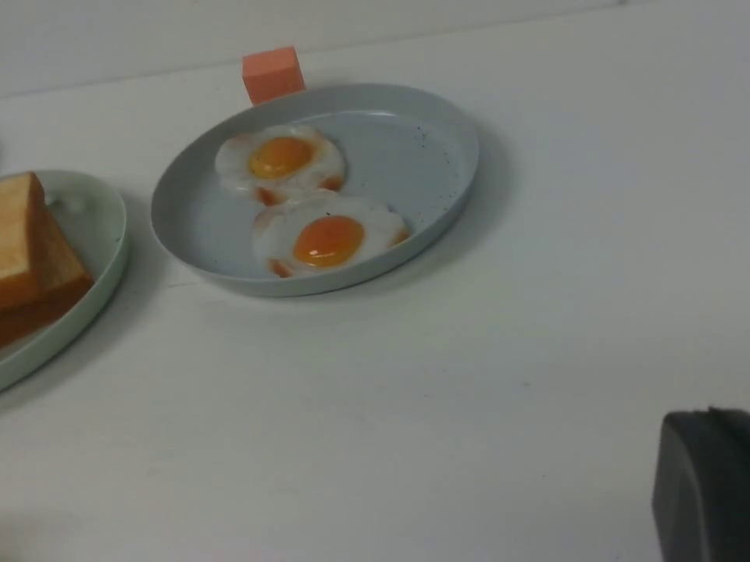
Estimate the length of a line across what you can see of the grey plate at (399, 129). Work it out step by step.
Physical size ≈ 18.1 cm
Edge pixels: (157, 238), (477, 143)
Apparent size = √((477 - 157)² + (238 - 143)²) = 334 px
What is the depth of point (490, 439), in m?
0.28
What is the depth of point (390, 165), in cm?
41.6
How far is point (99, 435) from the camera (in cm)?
30.8
